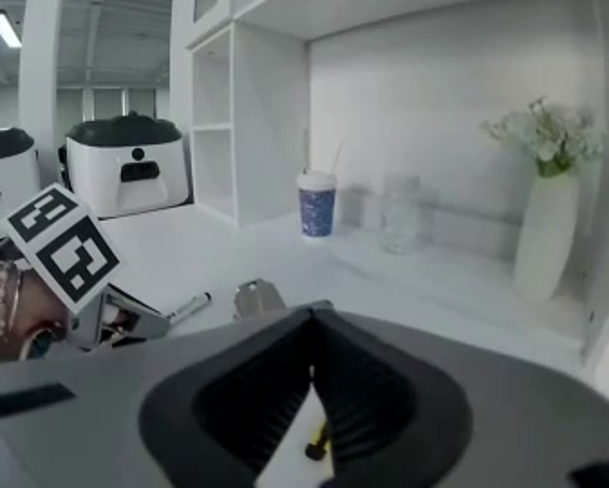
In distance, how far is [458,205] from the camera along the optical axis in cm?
50.5

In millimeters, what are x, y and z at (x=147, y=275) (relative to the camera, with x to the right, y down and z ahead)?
(-273, 64, 452)

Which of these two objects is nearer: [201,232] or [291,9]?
[291,9]

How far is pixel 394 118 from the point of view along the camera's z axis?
1.782 feet

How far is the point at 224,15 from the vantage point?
0.47 m

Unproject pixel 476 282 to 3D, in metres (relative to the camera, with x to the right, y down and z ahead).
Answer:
(0.269, 0.072, 0.395)

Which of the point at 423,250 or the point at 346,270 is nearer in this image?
the point at 346,270

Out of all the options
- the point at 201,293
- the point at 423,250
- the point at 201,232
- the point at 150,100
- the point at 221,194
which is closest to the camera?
the point at 201,293

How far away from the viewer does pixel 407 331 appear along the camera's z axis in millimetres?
97

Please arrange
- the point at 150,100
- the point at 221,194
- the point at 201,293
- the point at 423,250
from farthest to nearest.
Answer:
the point at 150,100, the point at 221,194, the point at 423,250, the point at 201,293

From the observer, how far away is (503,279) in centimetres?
39.1

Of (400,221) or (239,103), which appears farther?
(239,103)

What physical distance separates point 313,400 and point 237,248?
0.37 metres

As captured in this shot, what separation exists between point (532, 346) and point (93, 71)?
6.44 metres

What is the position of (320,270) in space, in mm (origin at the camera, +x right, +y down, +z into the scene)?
(28, 46, 481)

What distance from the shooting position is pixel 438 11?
1.251 feet

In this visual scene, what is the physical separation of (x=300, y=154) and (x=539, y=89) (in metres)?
0.60

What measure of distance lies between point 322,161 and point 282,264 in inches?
14.78

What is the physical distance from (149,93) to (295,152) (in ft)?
23.41

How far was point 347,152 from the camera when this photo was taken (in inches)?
26.37

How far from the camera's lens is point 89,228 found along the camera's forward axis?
194 mm

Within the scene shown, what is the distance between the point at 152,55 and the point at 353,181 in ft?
16.55

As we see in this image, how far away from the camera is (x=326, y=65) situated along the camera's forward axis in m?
0.63
